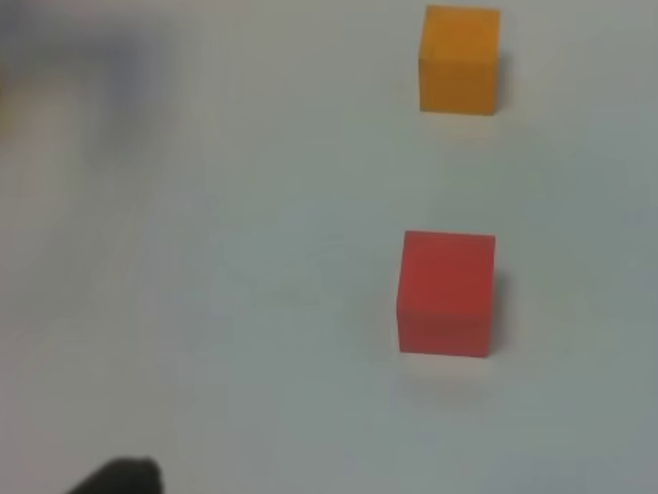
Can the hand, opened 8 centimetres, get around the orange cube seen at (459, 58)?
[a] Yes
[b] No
a
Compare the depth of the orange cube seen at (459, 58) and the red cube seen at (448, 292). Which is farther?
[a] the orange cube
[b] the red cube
a
